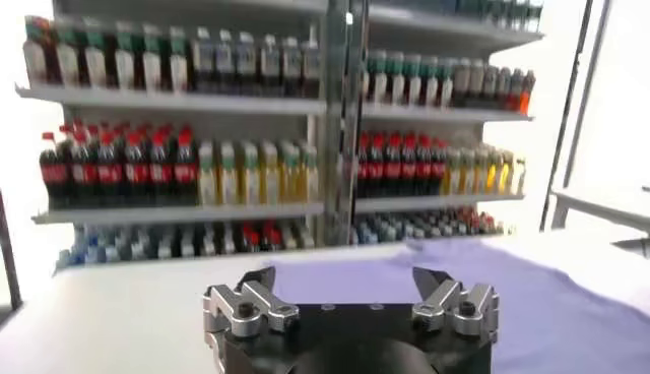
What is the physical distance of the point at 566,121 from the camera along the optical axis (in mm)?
1400

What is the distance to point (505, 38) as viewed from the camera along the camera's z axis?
4.497 feet

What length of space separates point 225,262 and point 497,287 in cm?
48.0

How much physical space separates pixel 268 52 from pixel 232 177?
1.404 feet

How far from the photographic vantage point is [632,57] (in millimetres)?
2275

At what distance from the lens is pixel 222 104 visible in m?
1.042

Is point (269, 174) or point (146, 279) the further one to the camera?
point (269, 174)

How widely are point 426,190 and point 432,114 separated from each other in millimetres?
309

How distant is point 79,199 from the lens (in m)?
1.004

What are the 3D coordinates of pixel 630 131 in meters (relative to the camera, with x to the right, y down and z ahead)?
(2.265, -0.453, 2.465)

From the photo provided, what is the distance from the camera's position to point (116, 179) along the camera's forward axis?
3.309 ft

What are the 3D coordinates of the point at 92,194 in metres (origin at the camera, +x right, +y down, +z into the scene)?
(-0.707, 0.006, 1.011)

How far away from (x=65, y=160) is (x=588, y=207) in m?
1.785

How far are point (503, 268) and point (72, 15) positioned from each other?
1.575 metres

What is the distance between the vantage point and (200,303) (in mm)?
488

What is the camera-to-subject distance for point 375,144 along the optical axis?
50.41 inches

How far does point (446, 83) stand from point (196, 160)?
983 mm

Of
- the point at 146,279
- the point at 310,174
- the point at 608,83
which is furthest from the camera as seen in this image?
the point at 608,83

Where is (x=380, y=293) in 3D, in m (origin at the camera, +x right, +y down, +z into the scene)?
(0.090, 0.162, 0.543)

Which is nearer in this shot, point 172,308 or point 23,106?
point 172,308

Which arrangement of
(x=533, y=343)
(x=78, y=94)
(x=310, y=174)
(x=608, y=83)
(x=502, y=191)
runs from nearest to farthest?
(x=533, y=343), (x=78, y=94), (x=310, y=174), (x=502, y=191), (x=608, y=83)

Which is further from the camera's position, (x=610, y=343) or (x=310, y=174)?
(x=310, y=174)

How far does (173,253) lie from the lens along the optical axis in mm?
1144
